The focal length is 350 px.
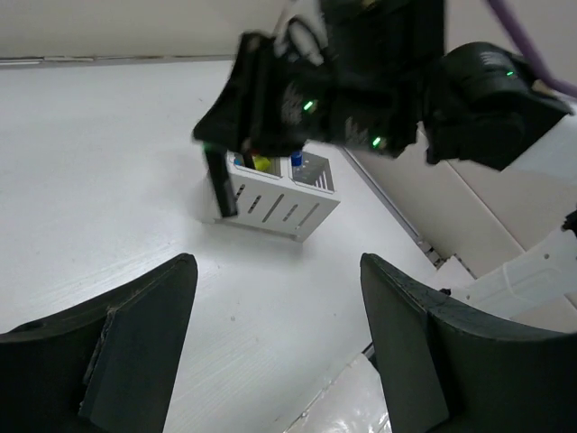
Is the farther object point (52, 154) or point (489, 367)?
point (52, 154)

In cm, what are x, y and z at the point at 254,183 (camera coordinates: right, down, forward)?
(-5.2, -5.4, 50.4)

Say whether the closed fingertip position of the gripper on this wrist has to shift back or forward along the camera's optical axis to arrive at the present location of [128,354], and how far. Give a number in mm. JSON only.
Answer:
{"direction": "back", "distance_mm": 61}

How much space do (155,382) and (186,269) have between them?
0.043 metres

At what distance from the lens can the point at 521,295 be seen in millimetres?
424

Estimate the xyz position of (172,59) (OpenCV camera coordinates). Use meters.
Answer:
(-0.260, -0.355, 0.768)

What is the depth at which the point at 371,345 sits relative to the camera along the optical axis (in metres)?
0.589

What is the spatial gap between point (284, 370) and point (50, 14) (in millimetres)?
682

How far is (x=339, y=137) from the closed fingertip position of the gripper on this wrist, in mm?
143

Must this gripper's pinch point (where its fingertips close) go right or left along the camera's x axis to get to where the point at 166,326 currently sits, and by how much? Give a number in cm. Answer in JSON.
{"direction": "left", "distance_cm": 3.5}

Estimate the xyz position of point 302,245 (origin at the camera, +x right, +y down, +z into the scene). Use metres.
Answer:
(0.021, 0.043, 0.639)

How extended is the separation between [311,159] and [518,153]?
0.374 metres

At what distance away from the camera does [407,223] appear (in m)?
0.835

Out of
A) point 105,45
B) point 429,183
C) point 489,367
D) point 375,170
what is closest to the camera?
point 489,367

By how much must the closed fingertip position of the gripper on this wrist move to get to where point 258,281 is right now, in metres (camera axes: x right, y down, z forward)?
(-0.046, 0.079, 0.408)

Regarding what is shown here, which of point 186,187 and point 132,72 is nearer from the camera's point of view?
point 186,187

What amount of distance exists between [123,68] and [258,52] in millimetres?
534

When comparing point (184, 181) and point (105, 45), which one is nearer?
point (184, 181)

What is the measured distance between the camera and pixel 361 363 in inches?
22.00

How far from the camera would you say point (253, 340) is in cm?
50.3

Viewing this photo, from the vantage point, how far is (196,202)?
1.926 feet

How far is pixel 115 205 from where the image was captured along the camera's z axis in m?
0.520

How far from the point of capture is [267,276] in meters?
0.572

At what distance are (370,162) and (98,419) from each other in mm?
866

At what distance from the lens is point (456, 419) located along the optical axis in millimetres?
70

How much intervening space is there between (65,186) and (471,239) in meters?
0.780

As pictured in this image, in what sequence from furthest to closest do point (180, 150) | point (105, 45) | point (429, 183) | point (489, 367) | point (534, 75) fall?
point (429, 183) → point (105, 45) → point (180, 150) → point (534, 75) → point (489, 367)
